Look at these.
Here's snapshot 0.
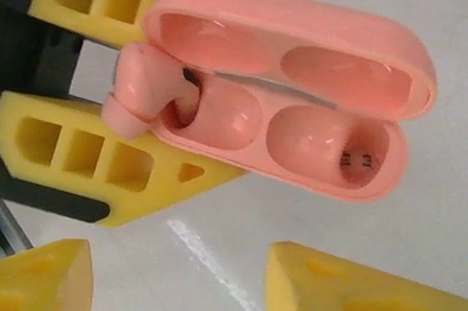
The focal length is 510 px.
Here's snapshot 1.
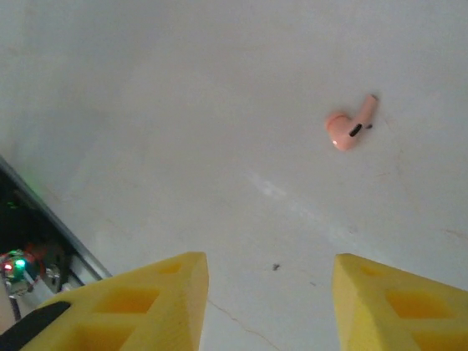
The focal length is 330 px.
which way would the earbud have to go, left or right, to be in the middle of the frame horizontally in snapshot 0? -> Right
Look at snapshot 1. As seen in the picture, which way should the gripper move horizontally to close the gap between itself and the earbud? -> Right
